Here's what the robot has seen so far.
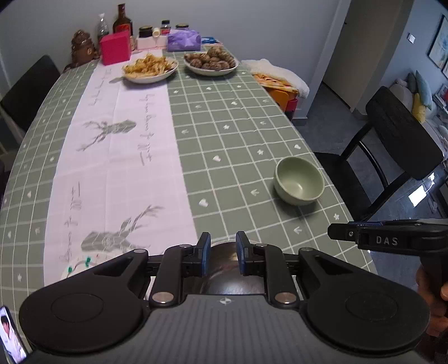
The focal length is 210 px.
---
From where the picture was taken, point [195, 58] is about 580 mm away.
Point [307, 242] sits 335 mm from the camera.
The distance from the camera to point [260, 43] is 1001 mm.
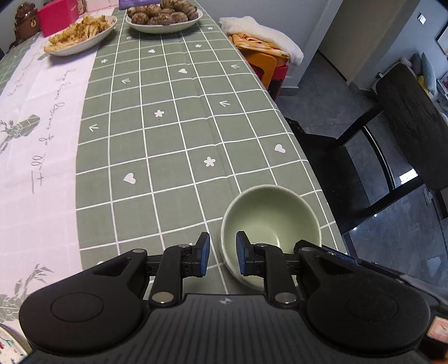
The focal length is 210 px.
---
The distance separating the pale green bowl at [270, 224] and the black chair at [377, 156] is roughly 638 mm.
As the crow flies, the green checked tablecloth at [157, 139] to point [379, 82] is 713 mm.
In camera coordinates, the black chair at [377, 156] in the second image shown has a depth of 591 mm.
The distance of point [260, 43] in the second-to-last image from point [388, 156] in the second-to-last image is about 1811 mm.
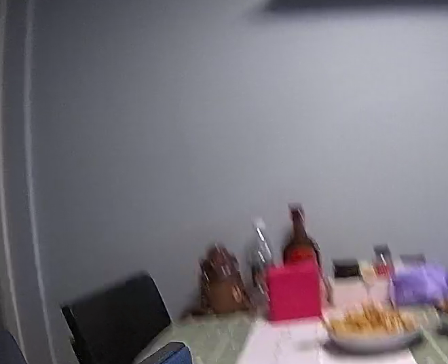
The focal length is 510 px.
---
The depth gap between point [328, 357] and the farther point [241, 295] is 438 mm.
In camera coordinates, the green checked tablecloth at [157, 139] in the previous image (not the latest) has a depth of 250 mm.
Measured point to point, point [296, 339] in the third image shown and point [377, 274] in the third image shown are 345 mm apart.
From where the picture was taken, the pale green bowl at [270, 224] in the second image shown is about 217 mm away.
